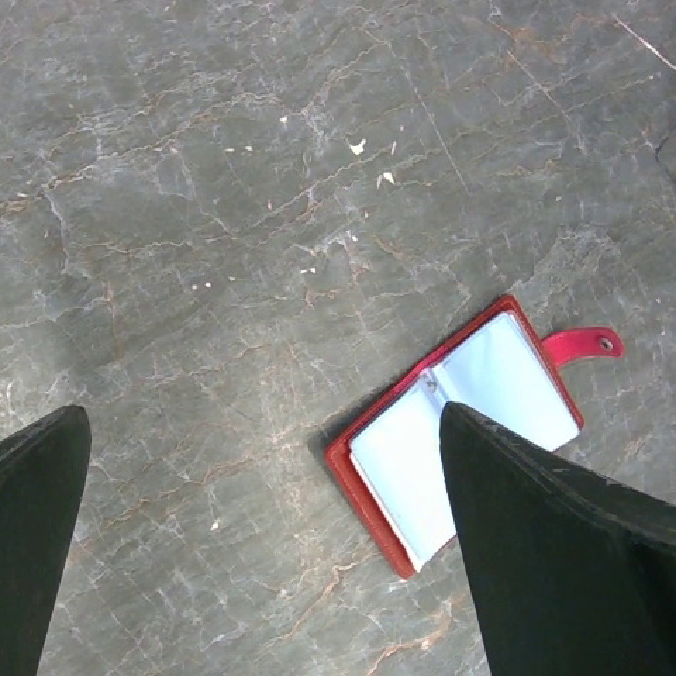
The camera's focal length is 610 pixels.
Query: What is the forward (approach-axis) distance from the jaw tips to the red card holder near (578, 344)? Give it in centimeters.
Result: 16.6 cm
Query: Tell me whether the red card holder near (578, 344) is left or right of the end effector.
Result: right
